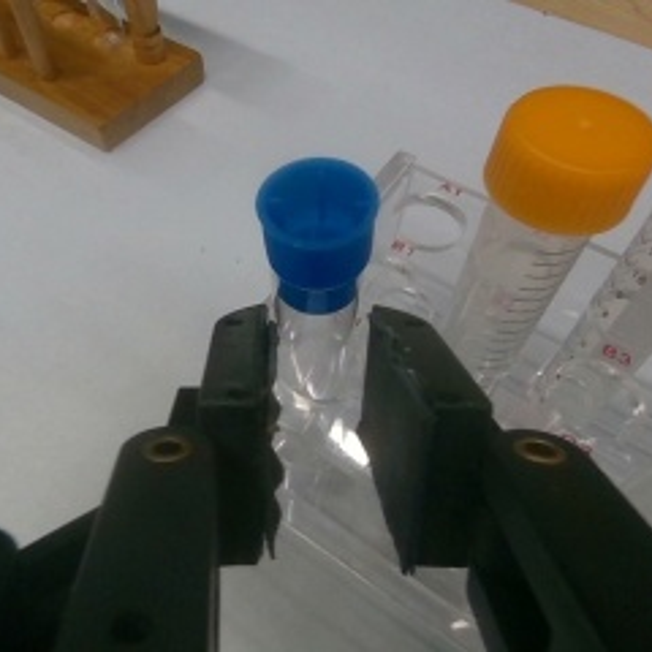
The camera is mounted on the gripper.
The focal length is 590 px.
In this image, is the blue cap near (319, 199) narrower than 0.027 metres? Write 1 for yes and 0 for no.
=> 1
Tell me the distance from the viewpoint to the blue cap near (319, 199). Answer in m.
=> ~0.066 metres.
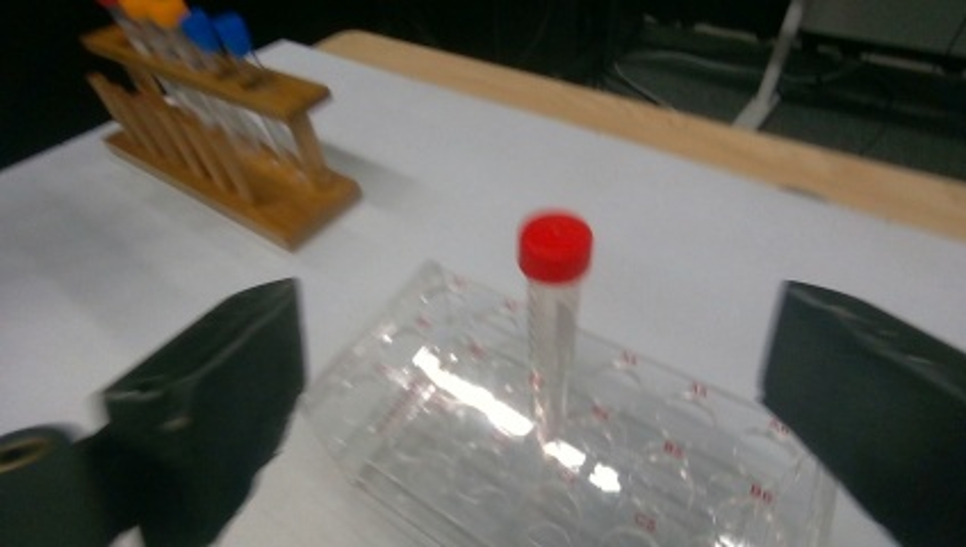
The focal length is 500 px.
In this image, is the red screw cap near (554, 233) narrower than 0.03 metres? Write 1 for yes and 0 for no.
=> 1
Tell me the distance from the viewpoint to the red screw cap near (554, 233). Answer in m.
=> ~0.136 metres.
